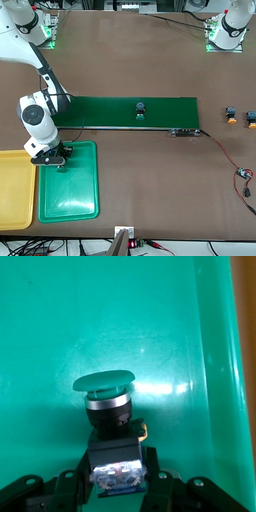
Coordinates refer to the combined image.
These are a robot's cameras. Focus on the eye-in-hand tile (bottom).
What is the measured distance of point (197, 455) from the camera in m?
0.17

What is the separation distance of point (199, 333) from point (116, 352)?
75 millimetres

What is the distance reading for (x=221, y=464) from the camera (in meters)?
0.16

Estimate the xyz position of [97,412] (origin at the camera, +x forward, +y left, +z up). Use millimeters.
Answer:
(124, 18, -17)

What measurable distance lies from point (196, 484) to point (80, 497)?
6.3 cm

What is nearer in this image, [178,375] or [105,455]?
[105,455]

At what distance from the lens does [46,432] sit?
174mm

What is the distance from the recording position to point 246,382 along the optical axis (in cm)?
17.2

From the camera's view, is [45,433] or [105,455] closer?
[105,455]

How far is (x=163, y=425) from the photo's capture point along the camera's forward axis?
0.17 meters

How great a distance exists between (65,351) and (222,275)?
0.14 meters

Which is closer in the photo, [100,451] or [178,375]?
[100,451]

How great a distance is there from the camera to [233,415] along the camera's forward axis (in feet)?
0.50

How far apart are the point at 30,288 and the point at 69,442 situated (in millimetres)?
139

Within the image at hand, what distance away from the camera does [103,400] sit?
0.12m

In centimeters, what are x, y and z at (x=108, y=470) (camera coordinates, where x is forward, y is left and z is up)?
(12.2, 1.1, -5.1)

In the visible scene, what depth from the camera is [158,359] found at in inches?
6.96
